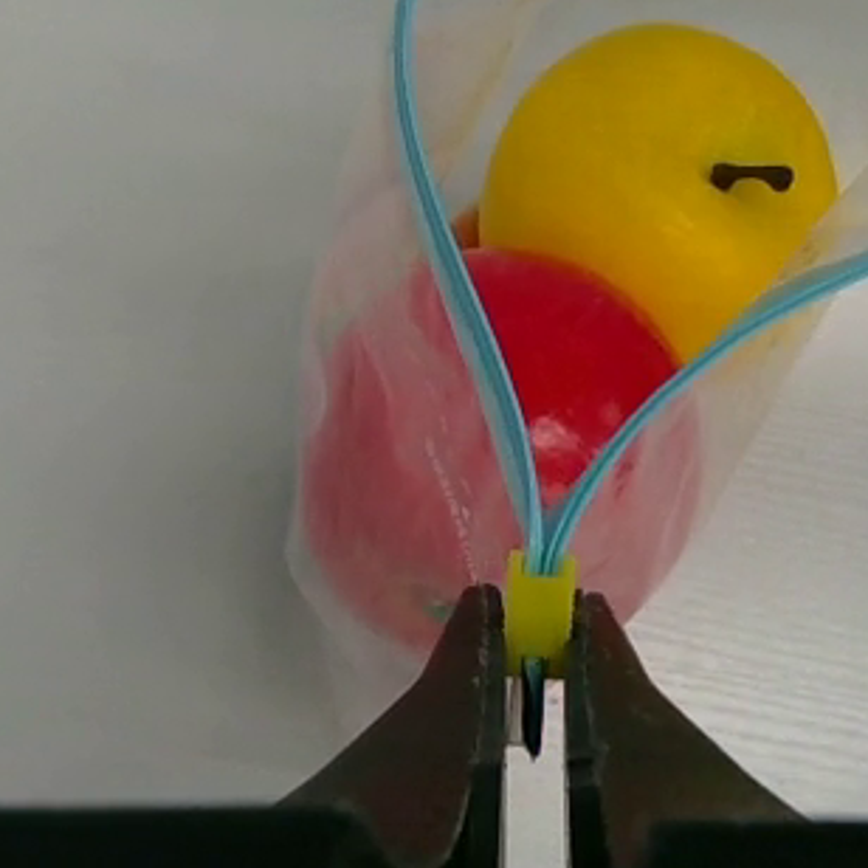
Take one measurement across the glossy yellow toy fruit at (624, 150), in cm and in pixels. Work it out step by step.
True span ≈ 6.7 cm
Edges: (527, 93), (799, 253)
Span in pixels = √((799 − 527)² + (253 − 93)²) = 316 px
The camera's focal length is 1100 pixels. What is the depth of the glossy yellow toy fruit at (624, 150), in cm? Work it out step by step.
Depth = focal length × true span / span in pixels = 1100 × 6.7 / 316 = 23.3 cm
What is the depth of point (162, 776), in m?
0.269
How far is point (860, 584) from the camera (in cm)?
31.6
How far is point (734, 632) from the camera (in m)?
0.305
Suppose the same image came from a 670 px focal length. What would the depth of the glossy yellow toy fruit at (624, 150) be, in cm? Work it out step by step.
Depth = focal length × true span / span in pixels = 670 × 6.7 / 316 = 14.2 cm
